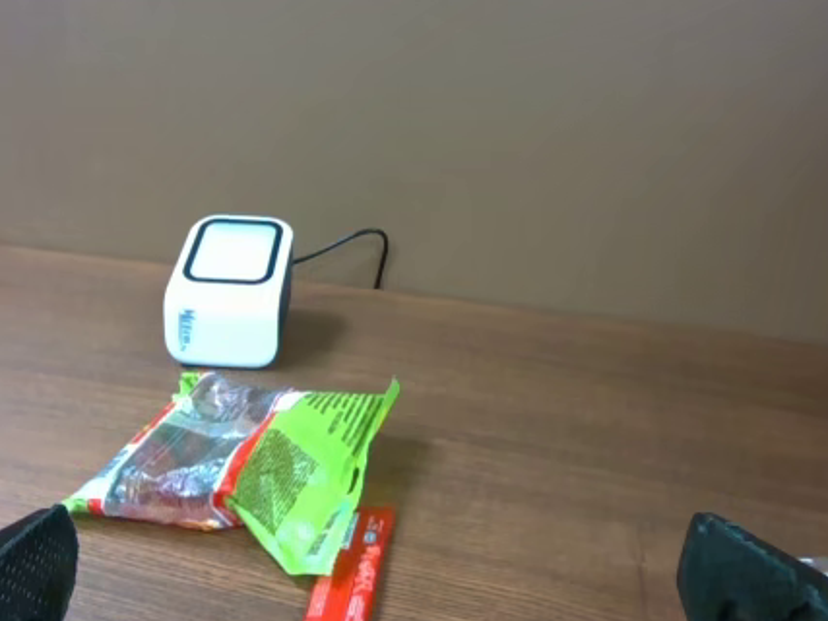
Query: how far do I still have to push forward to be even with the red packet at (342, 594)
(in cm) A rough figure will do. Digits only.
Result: 15
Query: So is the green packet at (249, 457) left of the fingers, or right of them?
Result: left
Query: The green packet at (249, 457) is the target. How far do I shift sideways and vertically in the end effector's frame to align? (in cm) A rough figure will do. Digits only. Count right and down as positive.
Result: -7, 14
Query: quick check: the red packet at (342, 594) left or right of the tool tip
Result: left
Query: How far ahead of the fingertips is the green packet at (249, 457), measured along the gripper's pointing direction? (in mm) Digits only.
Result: 198
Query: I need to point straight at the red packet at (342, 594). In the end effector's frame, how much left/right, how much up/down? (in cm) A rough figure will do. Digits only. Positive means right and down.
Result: -2, 18
